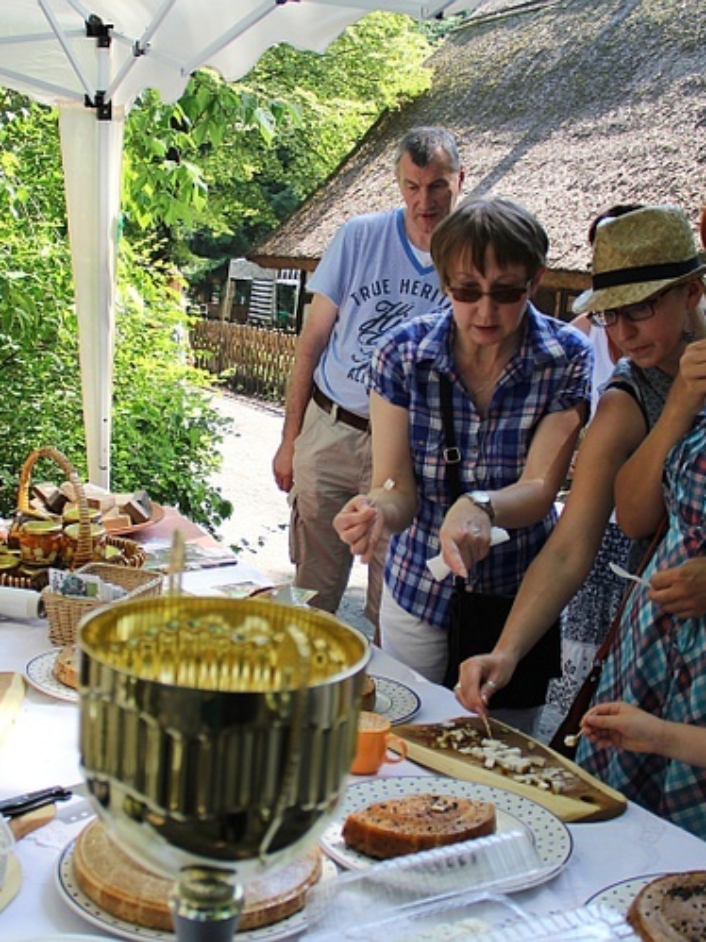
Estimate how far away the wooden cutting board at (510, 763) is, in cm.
170.8
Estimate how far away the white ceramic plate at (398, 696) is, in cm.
203.5
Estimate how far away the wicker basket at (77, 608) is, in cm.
234.8
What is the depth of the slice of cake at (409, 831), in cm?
144.0
